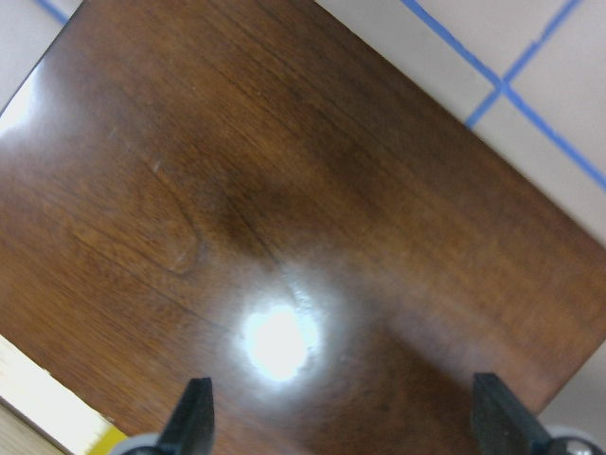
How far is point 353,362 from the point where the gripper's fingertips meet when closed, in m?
0.093

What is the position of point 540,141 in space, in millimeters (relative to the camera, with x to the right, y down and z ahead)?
(242, -90, 453)

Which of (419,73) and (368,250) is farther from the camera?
(419,73)

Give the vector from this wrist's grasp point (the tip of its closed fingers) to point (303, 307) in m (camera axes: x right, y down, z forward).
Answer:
(-0.014, -0.013, 0.089)

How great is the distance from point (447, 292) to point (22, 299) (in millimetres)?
243

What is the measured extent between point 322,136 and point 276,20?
0.068 m

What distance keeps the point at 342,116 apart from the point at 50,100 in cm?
16.3

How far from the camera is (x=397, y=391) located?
0.251m

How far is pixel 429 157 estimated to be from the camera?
0.800 ft

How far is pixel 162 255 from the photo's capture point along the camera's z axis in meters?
0.249

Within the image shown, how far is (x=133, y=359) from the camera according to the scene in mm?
253

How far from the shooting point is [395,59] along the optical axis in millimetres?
452

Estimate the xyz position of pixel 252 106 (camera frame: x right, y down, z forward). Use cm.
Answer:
(-3.0, -6.8, 24.4)

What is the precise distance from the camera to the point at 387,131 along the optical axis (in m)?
0.243

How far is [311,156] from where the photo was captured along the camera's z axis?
245 millimetres

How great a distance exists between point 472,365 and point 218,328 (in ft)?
0.479

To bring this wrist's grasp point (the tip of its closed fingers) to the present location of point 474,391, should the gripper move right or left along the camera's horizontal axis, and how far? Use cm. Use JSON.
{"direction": "right", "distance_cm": 4.3}

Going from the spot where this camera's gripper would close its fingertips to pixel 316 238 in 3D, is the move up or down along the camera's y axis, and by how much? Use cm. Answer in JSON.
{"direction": "up", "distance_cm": 5.2}

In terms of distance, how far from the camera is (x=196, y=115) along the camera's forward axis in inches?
9.64

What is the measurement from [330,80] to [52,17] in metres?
0.343

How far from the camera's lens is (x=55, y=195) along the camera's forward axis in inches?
9.79

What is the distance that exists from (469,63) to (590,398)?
37.6 cm

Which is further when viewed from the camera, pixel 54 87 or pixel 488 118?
pixel 488 118

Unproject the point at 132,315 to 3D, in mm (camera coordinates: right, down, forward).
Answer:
(-99, 49, 251)

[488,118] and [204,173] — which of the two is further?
[488,118]
